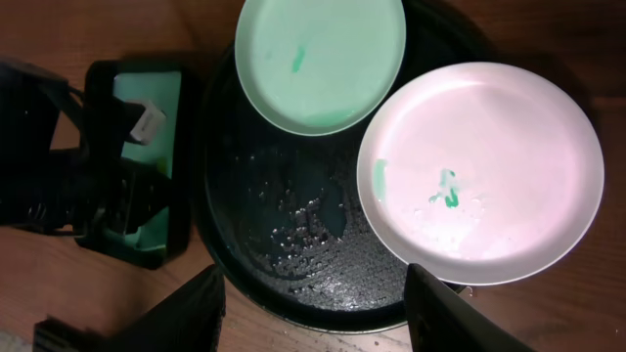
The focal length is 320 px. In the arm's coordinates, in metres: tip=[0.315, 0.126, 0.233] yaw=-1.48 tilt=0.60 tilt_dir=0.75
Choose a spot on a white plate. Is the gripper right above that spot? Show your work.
White plate: pixel (489, 176)
Spot straight below the gripper: (402, 219)
Gap right in the picture ≈ 0.074 m
Gap up in the picture ≈ 0.040 m
Picture right, in the arm's axes = (cos(yaw), sin(yaw)) = (cos(-1.48), sin(-1.48)) = (0.091, -0.996)
Picture up, in the arm's axes = (-sin(yaw), cos(yaw)) = (0.996, 0.091)
Move = gap right × picture right + gap up × picture up = 0.074 × (0.091, -0.996) + 0.040 × (0.996, 0.091) = (0.047, -0.070) m
Target = tip + move = (0.315, 0.126) + (0.047, -0.070) = (0.362, 0.056) m
Length of the move = √(0.047² + (-0.070)²) = 0.084 m
Lined up (within 0.02 m)? 0.084 ≥ 0.02, so no
